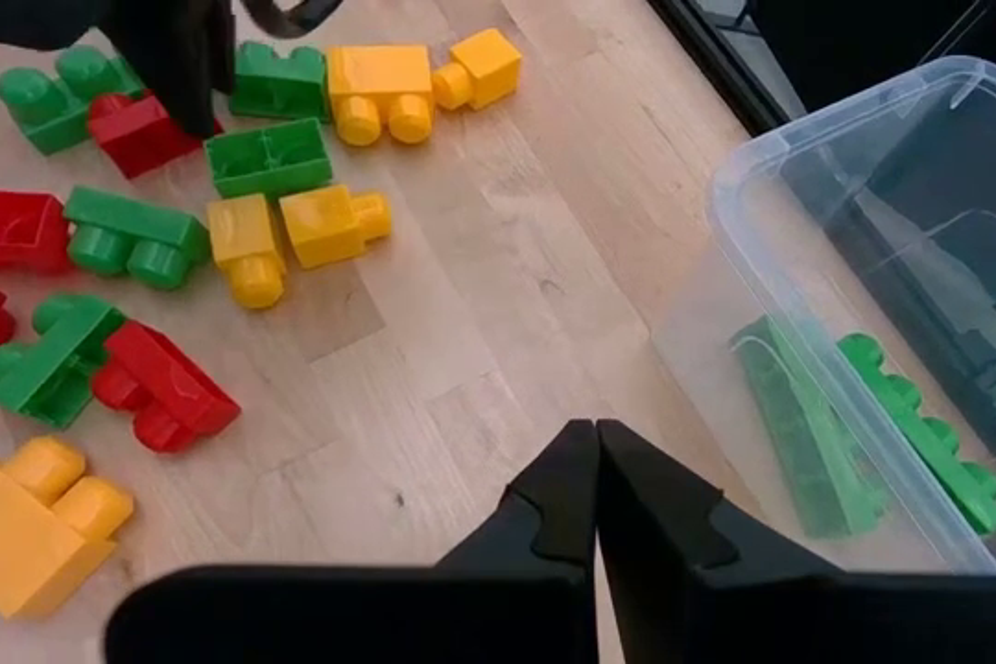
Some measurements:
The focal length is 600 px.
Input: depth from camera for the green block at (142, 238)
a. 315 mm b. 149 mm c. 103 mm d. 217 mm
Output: a. 315 mm
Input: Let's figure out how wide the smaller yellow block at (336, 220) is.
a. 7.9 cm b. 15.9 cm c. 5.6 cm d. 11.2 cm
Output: c. 5.6 cm
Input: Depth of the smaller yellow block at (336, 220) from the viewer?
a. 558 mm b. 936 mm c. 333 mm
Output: c. 333 mm
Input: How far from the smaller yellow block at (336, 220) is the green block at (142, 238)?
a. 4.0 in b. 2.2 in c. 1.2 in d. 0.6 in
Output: a. 4.0 in
